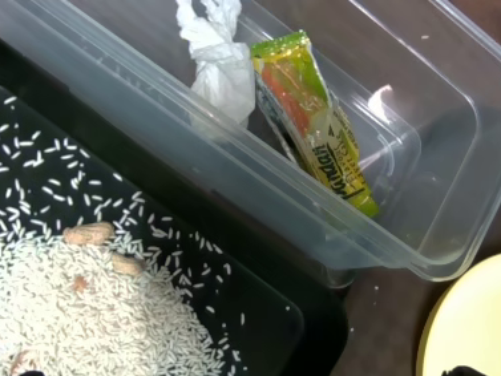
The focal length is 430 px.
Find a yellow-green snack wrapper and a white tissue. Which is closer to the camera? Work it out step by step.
Yellow-green snack wrapper: at (307, 118), depth ≈ 27.7 cm
White tissue: at (223, 85), depth ≈ 25.1 cm
Compare the depths: 25.1 < 27.7
Closer: white tissue
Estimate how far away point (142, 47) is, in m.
0.281
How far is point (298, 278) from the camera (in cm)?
26.4
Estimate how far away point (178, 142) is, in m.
0.221
